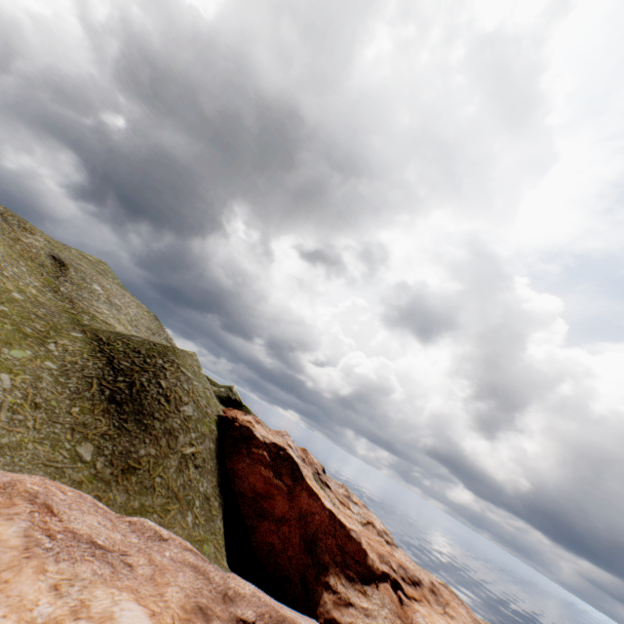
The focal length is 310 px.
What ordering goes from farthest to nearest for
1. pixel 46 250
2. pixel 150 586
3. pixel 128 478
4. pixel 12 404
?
pixel 46 250
pixel 128 478
pixel 12 404
pixel 150 586

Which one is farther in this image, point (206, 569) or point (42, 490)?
point (206, 569)

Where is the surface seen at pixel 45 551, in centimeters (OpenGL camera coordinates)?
(-1214, -1090, -1420)

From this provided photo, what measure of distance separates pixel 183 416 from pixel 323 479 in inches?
1159

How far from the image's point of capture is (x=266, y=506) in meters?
32.8

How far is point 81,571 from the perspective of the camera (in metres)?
14.5

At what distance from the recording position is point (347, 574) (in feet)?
107

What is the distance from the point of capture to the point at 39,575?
1319cm

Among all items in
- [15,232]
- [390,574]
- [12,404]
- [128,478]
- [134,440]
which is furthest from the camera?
[15,232]

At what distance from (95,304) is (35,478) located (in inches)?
1535

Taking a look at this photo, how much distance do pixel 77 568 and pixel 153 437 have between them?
1336 cm

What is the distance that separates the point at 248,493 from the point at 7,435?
855 inches

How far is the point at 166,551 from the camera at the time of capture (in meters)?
19.1

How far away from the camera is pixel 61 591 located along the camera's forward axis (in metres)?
13.2

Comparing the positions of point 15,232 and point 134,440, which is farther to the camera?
point 15,232

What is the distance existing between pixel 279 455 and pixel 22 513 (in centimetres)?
2417

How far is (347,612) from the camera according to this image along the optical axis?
28.2m

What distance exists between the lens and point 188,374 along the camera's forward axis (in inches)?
1462

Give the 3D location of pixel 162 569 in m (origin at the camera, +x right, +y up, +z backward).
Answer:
(-8.36, -14.40, -17.42)

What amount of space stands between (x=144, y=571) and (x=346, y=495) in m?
43.1

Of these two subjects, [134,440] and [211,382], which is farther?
[211,382]

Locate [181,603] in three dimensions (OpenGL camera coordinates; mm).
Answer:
(-6897, -15421, -16531)

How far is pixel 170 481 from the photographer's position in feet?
85.4
